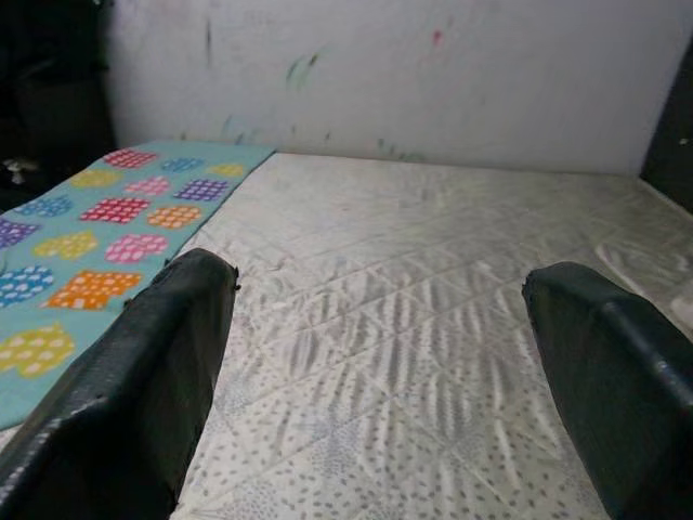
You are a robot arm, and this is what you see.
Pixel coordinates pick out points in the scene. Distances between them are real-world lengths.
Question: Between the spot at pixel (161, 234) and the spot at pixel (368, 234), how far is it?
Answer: 45.5 cm

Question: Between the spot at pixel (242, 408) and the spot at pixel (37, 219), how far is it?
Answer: 78.6 cm

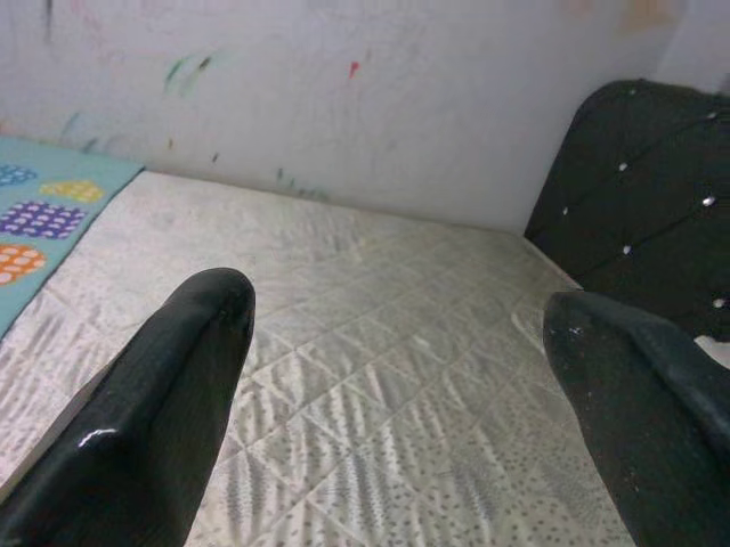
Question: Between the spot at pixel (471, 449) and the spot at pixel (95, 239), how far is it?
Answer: 75.7 cm

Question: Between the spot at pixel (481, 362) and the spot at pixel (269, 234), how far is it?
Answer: 55.4 cm

